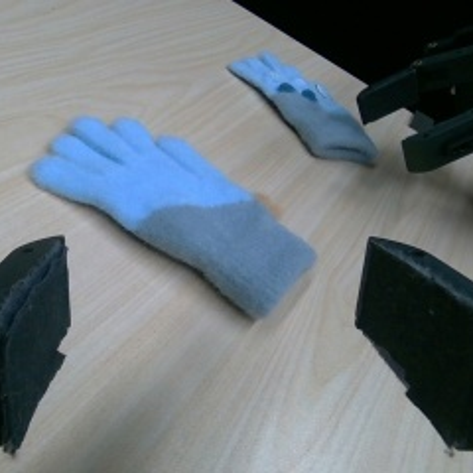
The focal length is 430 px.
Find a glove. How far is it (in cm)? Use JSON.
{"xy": [146, 180], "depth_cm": 20.1}
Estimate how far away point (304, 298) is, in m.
0.198
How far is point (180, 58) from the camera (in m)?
0.327
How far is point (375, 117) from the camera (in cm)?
30.0
